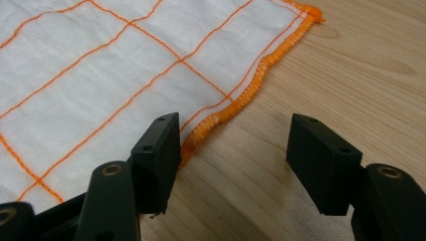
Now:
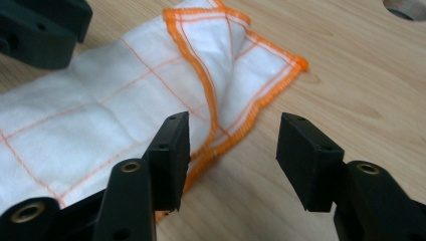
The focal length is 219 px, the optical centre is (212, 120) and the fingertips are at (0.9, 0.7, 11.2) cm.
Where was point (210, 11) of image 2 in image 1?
out of view
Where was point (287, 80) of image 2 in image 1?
[299, 34]
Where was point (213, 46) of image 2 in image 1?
out of view
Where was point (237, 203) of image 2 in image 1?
[245, 179]
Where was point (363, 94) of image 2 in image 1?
[393, 49]
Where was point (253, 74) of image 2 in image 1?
[258, 28]
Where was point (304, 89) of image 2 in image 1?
[320, 45]
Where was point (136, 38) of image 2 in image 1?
out of view
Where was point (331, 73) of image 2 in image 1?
[351, 25]
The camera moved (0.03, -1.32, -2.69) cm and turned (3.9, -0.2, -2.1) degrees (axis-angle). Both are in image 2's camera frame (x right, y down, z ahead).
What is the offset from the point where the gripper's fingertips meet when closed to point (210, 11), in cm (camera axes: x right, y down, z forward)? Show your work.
Same point in image 1: out of view, so can't triangulate
Depth by eye ≈ 17.2 cm
Right of the camera = (x - centre x) · depth / focal length = (210 - 212) · 17.2 / 219 = -0.2 cm
Down from the camera = (y - centre y) · depth / focal length = (11 - 120) · 17.2 / 219 = -8.6 cm
Offset = (right, down, depth) - fingertips = (-0.2, -8.6, 17.2) - (0.9, 0.7, 11.2) = (-1.1, -9.3, 6.0) cm
Between the fingers? no
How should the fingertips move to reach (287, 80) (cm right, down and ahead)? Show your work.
Same point in image 1: (299, 34)
Lens distortion: small
Corrected for the turn = (299, 34) rotated by (-3.9, 0.2, 2.1) degrees = (301, 54)
Parallax in y = 54 - 80 = -26 px
Pixels from centre = 54 - 120 = -66 px
Depth = (focal length · move down - pixels from centre · move ahead) / parallax = (219 · (-1.32) - (-66) · (-2.69)) / (-26) = (-289.08 - 177.54) / (-26) = -466.62 / (-26) = 17.9 cm
Right of the camera = (x - centre x) · depth / focal length = (287 - 212) · 17.9 / 219 = 6.1 cm
Down from the camera = (y - centre y) · depth / focal length = (80 - 120) · 17.9 / 219 = -3.3 cm
Offset = (right, down, depth) - fingertips = (6.1, -3.3, 17.9) - (0.9, 0.7, 11.2) = (5.2, -4.0, 6.7) cm
Between the fingers? no
